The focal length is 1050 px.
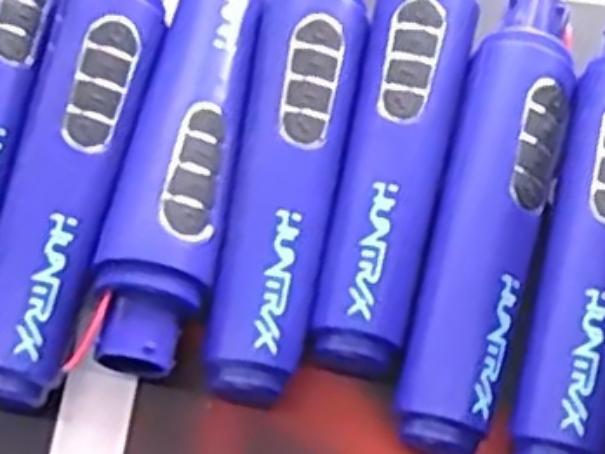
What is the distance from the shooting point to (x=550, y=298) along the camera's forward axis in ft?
1.163

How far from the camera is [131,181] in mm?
364

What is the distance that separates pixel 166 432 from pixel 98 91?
0.392 feet

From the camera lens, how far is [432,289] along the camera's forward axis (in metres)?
0.354

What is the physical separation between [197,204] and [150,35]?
71 mm

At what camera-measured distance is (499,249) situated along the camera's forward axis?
354mm

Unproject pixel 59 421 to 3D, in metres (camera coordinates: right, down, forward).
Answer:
(-0.080, 0.065, 0.359)

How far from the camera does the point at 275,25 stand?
0.383 m

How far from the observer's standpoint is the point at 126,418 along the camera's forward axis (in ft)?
1.194

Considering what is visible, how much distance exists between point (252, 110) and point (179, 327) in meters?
0.080

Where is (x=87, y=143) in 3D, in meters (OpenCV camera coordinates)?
(-0.073, -0.029, 0.365)

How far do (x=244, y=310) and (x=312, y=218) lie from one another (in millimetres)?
39

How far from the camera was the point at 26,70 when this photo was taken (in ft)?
1.238

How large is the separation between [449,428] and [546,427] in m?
0.031

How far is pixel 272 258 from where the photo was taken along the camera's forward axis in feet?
1.136

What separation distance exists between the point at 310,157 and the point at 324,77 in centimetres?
3.2

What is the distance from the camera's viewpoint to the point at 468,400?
0.336 m

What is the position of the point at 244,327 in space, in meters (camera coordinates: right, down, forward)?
(-0.019, 0.032, 0.341)
